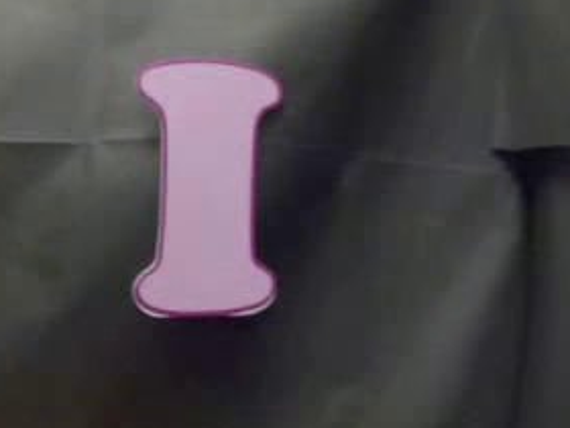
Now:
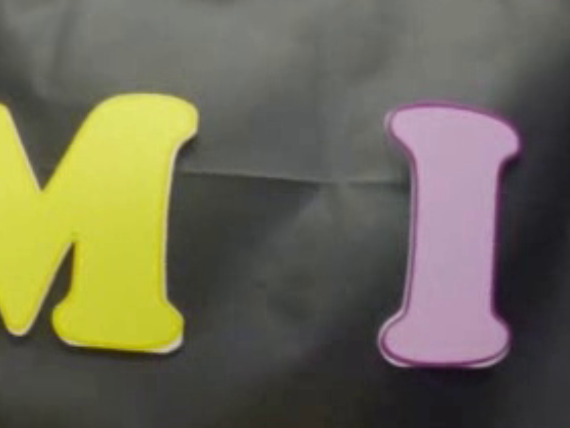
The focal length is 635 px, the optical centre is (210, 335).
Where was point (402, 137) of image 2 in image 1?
[152, 94]
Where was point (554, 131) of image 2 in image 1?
[325, 81]
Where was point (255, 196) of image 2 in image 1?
[15, 161]
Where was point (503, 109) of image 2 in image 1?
[266, 61]
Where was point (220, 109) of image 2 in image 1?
out of view
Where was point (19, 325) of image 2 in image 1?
out of view
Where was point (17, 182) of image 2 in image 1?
out of view
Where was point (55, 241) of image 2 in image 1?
out of view
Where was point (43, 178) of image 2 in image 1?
out of view
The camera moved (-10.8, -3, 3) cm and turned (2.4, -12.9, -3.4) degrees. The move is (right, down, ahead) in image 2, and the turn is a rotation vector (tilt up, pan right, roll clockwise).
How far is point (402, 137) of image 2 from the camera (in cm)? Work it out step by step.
In image 1: (152, 94)
Lens distortion: too large to triangulate
Depth by eye ≈ 72.3 cm
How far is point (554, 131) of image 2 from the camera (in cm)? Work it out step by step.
In image 1: (325, 81)
Lens distortion: too large to triangulate
Depth by eye ≈ 71.8 cm
